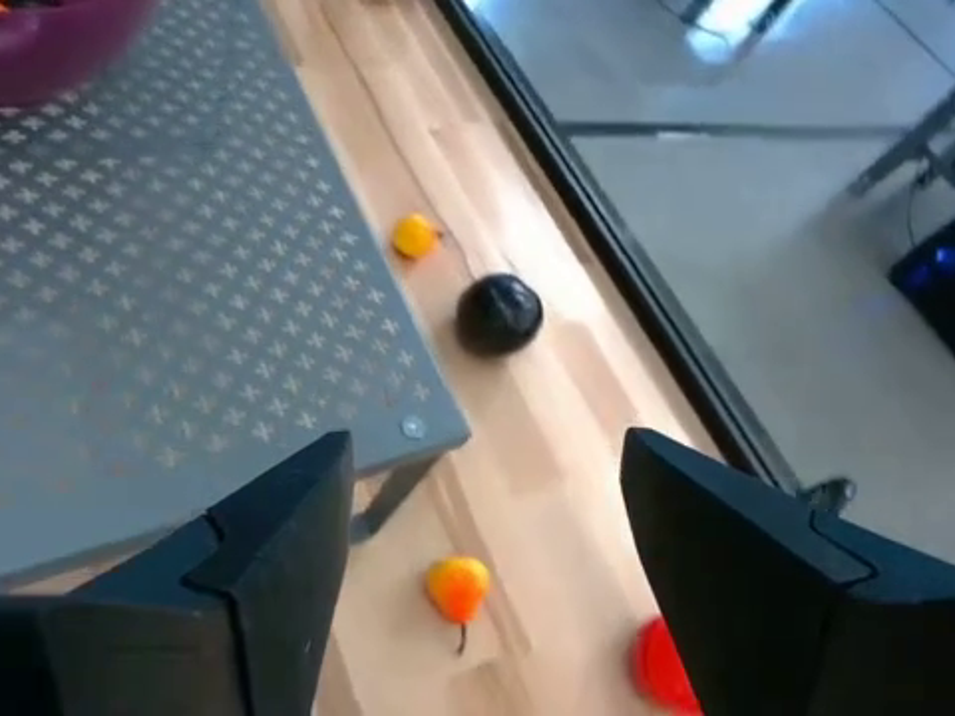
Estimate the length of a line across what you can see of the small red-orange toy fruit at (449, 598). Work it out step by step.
Actual size ≈ 2.8 cm
Endpoints: (429, 590), (479, 611)
Size in pixels = sqrt((479 - 429)^2 + (611 - 590)^2) = 54 px
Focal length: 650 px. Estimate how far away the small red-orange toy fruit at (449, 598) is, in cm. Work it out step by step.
Depth = focal length * actual size / size in pixels = 650 * 2.8 / 54 = 33.7 cm
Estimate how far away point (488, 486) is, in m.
0.405
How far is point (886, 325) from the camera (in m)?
2.286
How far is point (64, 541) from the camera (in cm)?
19.0
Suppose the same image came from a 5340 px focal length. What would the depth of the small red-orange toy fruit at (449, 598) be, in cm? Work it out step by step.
Depth = focal length * actual size / size in pixels = 5340 * 2.8 / 54 = 276.9 cm
